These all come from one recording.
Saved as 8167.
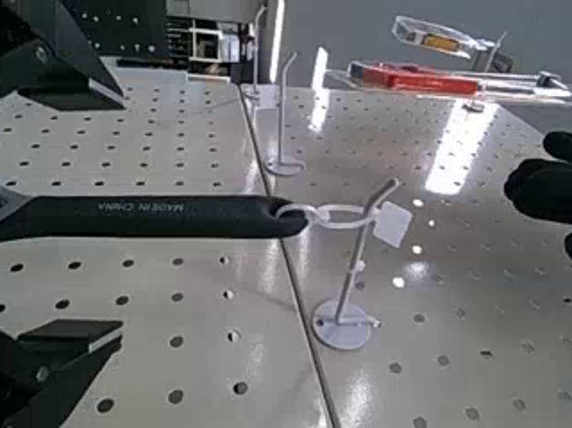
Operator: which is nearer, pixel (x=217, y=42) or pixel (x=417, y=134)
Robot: Pixel (x=417, y=134)
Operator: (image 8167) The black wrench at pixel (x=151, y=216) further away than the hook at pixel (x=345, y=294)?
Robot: No
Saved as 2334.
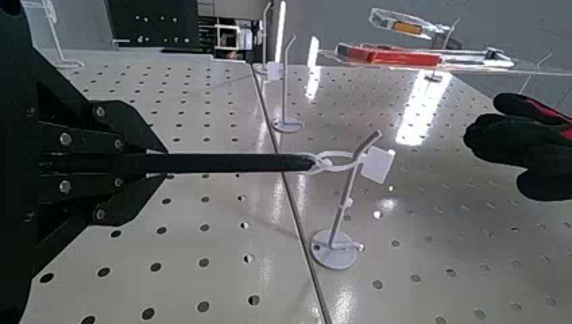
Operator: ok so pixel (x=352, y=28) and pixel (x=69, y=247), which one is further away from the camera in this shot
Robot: Pixel (x=352, y=28)
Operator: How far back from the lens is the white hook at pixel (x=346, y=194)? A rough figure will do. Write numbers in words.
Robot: One hundred seventy millimetres
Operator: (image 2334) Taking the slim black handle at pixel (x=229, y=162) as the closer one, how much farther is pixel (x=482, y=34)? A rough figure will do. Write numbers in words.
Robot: One thousand four hundred seventy-eight millimetres
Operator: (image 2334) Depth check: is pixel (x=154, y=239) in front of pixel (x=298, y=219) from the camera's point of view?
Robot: Yes
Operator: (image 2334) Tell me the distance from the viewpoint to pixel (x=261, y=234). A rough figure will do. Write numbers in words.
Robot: Two hundred twelve millimetres
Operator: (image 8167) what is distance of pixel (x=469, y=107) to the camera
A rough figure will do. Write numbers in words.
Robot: Five hundred sixty-five millimetres
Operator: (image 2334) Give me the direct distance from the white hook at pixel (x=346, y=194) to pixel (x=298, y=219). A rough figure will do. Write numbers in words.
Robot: Seventy millimetres
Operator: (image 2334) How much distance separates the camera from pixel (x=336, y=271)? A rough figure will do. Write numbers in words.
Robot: One hundred ninety-five millimetres
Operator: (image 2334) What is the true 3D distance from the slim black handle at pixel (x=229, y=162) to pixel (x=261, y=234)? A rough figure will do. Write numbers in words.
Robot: Ninety-nine millimetres
